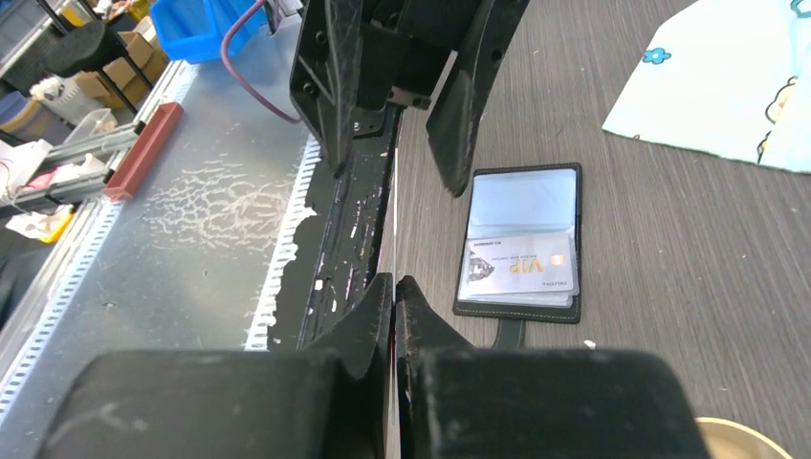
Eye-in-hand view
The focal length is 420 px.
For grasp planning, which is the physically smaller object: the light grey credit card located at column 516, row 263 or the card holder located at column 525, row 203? light grey credit card
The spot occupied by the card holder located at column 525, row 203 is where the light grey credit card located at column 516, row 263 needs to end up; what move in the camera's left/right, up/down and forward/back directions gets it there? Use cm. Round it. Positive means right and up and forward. +2, +5, +3
